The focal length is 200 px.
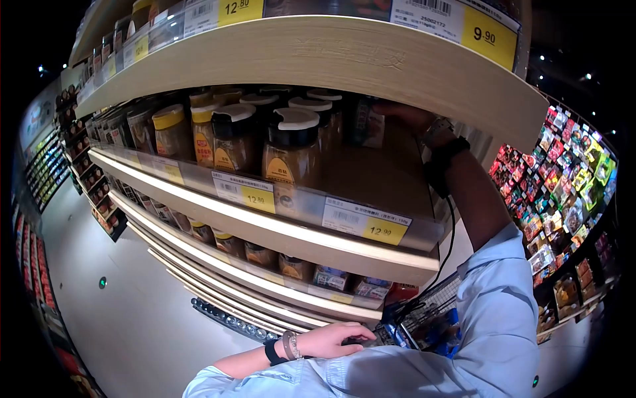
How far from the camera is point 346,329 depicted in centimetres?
29.1

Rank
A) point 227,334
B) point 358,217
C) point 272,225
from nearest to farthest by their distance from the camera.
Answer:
point 358,217, point 272,225, point 227,334

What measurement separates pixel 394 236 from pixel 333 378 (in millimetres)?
223

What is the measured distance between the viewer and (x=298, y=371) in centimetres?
21.2

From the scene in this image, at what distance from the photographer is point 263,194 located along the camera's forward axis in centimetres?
19.4

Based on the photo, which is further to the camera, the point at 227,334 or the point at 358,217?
the point at 227,334

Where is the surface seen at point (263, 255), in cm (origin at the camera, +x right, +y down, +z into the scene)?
(-10.3, 10.2, 33.5)

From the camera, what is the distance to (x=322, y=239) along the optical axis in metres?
0.19

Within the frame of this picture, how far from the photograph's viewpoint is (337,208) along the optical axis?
18.0 cm

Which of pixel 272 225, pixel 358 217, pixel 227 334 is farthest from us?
pixel 227 334

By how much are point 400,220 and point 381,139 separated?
0.19 m

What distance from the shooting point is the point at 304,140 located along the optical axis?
0.565 feet

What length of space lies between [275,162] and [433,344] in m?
0.71

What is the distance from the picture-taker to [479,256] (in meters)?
0.19

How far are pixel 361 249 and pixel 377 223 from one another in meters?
0.03

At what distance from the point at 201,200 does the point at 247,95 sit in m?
0.14

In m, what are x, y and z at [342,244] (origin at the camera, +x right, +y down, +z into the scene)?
(0.019, 0.045, 0.189)

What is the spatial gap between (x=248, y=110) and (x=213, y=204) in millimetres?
115

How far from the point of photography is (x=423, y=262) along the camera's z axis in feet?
0.57

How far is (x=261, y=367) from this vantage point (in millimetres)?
243

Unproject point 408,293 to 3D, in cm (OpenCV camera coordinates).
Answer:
(42.4, 47.1, 85.1)
